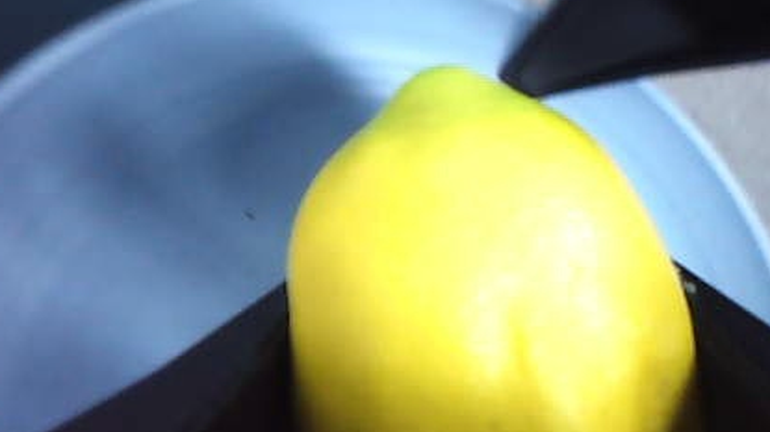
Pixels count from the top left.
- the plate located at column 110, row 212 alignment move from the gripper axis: left 10 cm, down 3 cm
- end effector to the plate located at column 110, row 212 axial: 9 cm
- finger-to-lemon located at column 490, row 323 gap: 4 cm
